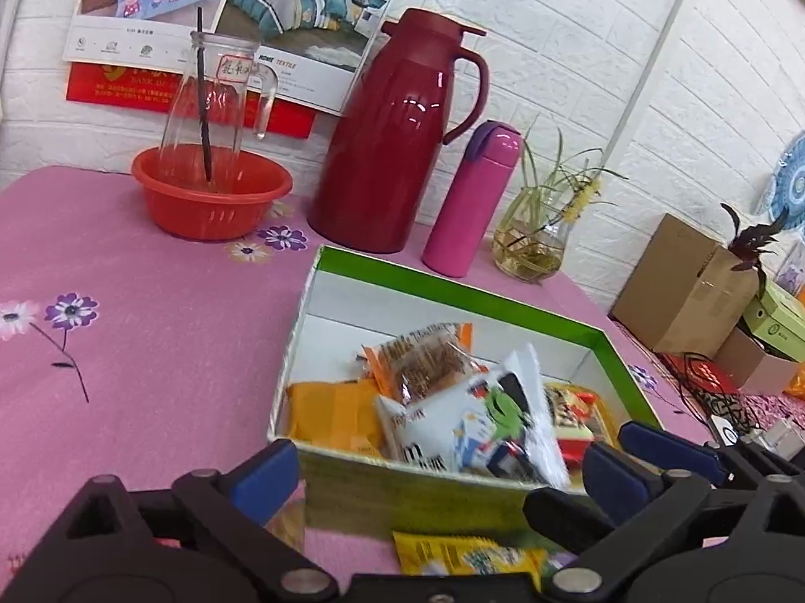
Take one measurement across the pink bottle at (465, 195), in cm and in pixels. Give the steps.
Actual size ~ 5.9 cm
Opposite edges: (449, 188), (495, 209)
Size in pixels = sqrt((495 - 449)**2 + (209 - 188)**2) = 51 px
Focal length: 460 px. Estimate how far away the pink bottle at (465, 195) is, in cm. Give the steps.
Depth = focal length * actual size / size in pixels = 460 * 5.9 / 51 = 53.2 cm
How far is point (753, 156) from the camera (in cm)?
80.6
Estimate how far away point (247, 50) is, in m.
0.357
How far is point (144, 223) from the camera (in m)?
0.404
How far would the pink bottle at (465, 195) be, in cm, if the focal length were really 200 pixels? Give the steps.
Depth = focal length * actual size / size in pixels = 200 * 5.9 / 51 = 23.1 cm
